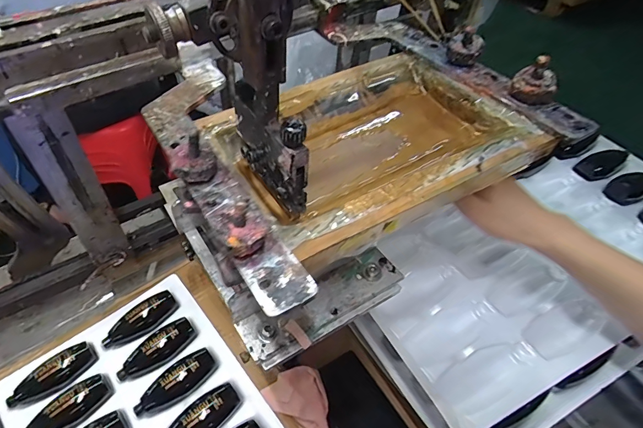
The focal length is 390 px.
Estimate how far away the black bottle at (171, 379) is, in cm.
45.4
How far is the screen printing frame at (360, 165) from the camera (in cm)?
31.9
